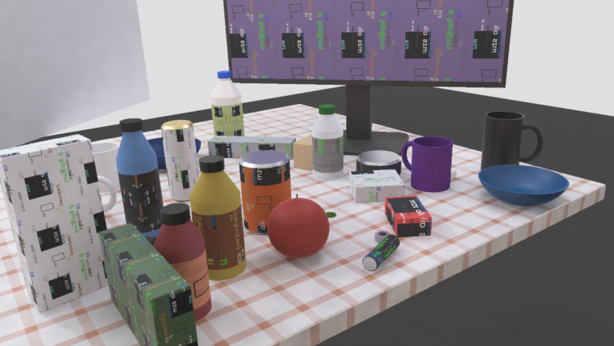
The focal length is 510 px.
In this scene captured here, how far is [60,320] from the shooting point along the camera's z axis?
569 millimetres

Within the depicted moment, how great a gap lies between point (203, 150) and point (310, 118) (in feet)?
1.205

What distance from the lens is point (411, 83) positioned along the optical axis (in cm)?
108.7

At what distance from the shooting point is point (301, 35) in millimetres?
1119

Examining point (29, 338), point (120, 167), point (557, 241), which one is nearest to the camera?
point (29, 338)

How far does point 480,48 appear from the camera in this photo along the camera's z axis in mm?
1024

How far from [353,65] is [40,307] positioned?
77.0 centimetres

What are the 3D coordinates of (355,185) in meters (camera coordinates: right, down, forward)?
(0.081, 0.021, 0.847)

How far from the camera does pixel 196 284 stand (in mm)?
547

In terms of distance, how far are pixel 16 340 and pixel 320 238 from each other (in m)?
0.356

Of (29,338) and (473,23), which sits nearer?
(29,338)

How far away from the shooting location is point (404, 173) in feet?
3.212

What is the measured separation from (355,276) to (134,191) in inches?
12.96

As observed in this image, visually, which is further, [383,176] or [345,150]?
[345,150]

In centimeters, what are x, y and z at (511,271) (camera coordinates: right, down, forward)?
(89.6, 43.4, 223.8)

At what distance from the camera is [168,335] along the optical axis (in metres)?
0.461

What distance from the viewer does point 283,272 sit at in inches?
25.54

